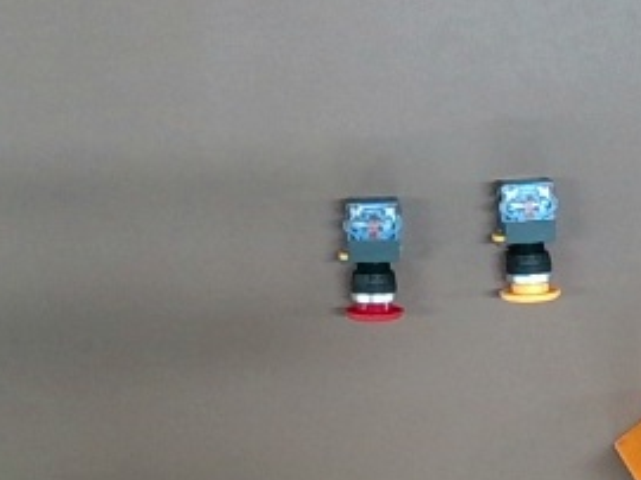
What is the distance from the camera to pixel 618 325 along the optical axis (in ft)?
1.963

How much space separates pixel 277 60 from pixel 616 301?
27.1 cm

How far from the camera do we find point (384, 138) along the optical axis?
58.6 cm

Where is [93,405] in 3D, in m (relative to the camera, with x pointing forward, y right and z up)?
(0.632, -0.151, -0.111)

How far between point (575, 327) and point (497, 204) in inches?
4.10

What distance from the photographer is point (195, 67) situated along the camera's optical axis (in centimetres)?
58.5

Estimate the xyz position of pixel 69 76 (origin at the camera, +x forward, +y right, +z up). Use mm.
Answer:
(591, -157, 103)

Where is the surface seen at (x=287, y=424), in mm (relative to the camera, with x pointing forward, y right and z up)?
(626, -21, -125)

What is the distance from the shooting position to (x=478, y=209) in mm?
590

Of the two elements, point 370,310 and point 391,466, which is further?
point 391,466

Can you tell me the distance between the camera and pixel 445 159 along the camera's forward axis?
0.586 meters

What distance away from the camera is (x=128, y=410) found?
24.85 inches

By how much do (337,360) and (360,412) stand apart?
4.0cm

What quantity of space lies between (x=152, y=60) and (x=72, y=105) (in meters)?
0.059

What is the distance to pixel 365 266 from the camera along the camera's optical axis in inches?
22.93

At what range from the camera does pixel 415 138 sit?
0.584 meters

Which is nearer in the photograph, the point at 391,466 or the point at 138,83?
the point at 138,83

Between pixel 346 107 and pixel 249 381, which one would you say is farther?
pixel 249 381

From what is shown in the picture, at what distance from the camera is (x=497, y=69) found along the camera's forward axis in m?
0.572

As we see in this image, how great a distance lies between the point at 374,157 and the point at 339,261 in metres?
0.072

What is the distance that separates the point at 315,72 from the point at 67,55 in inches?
6.15
